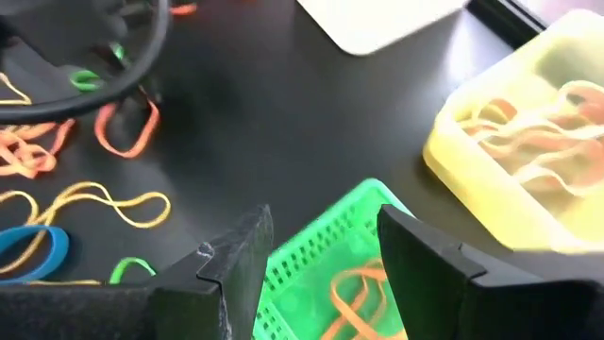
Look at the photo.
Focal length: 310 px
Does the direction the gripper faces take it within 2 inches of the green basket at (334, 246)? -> No.
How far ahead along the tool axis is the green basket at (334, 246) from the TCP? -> Roughly 3.8 inches.
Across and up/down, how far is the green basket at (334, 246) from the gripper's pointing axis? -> 0.6 inches to the right and 3.1 inches down.
